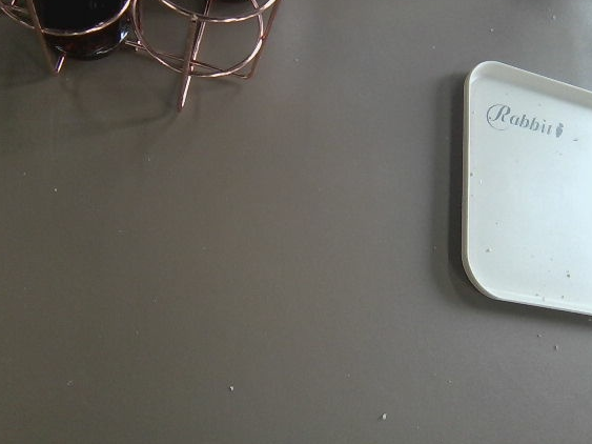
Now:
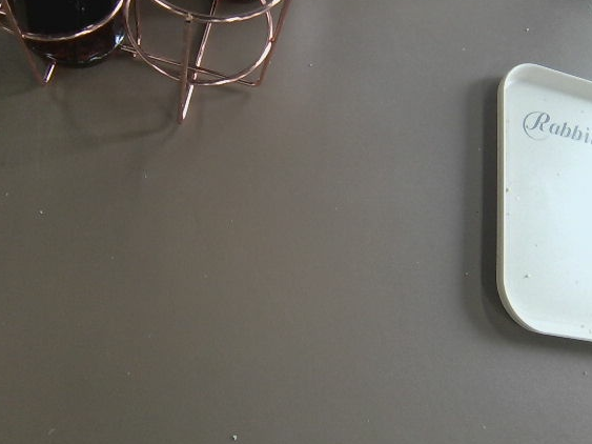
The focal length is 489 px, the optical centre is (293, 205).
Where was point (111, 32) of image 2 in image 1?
moved
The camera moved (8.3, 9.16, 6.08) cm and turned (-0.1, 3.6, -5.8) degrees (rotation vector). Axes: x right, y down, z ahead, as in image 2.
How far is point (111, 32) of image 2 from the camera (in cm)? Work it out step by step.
Same point in image 1: it moved, so can't triangulate
Depth ≈ 29.2 cm
